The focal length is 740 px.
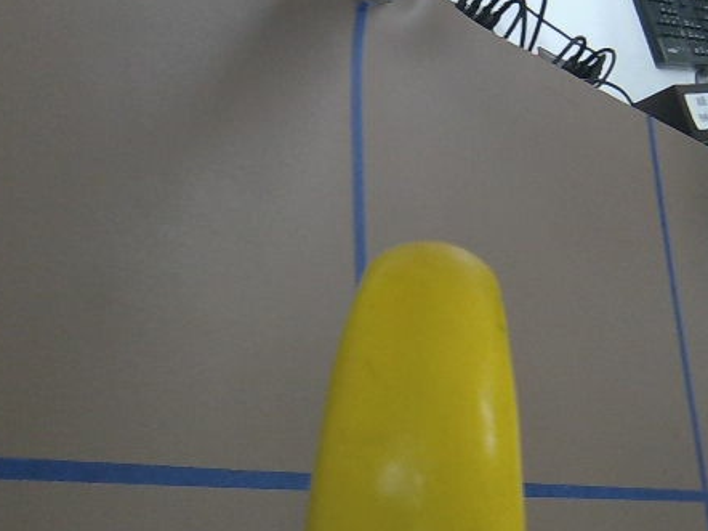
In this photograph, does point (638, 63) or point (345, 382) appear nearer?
point (345, 382)

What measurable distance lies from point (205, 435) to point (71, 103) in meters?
0.200

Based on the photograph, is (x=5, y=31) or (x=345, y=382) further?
(x=5, y=31)

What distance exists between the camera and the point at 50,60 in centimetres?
41.2

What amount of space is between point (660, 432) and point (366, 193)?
364 mm

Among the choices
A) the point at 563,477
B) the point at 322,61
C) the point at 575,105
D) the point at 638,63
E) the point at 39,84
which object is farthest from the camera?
the point at 638,63

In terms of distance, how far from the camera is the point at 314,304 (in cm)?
48.0

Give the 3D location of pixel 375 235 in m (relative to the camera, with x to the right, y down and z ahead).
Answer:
(0.015, -0.022, 0.527)

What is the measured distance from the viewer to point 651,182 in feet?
2.560

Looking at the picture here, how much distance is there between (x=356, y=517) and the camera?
13.3 cm

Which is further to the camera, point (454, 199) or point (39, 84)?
point (454, 199)

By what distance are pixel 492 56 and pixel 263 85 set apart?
25.6cm

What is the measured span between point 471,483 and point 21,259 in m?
0.314

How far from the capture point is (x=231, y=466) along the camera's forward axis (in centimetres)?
41.6

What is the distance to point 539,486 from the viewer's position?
0.562 metres

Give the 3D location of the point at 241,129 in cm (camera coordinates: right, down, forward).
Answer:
(-7.3, -8.8, 47.9)

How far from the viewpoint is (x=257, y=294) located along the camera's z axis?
45.5 centimetres

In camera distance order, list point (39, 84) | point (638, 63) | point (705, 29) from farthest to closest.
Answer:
point (705, 29)
point (638, 63)
point (39, 84)

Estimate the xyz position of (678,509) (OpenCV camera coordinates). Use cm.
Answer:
(28.6, 21.5, 66.1)

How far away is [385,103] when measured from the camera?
1.861 feet

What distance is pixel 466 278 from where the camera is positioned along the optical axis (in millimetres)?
169

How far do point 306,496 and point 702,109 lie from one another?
2.672 ft

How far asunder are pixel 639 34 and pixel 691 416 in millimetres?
605
